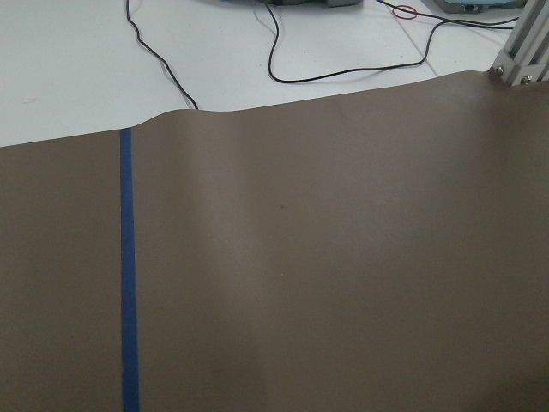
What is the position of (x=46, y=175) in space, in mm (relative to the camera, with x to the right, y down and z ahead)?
(-191, -27, 333)

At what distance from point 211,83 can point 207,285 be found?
1.207 ft

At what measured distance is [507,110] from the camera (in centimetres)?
37.7

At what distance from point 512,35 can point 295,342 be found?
343mm

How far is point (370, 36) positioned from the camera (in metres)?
0.630

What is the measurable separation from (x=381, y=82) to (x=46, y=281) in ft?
1.576

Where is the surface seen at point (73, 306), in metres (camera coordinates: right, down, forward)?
(-0.136, 0.066, 0.269)

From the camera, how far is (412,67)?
0.586 metres

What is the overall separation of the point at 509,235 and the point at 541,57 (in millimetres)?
188

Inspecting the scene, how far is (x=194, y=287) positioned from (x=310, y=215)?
0.103 m

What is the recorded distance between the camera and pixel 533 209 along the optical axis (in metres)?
0.313

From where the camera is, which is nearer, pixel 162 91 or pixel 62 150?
pixel 62 150

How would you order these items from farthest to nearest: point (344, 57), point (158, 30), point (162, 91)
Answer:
point (158, 30) > point (344, 57) > point (162, 91)

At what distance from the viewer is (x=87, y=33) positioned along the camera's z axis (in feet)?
2.071

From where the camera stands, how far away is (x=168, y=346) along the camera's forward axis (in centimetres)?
25.4

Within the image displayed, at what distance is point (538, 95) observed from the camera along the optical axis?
38.8 centimetres

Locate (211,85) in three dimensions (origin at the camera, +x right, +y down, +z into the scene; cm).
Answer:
(-8.9, -17.2, 56.0)

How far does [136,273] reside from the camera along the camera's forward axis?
28.2cm

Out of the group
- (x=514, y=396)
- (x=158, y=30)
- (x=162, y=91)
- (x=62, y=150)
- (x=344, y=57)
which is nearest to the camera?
(x=514, y=396)

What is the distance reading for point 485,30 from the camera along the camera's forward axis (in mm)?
639

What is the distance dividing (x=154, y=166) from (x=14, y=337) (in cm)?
15.9

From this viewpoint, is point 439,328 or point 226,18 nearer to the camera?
point 439,328
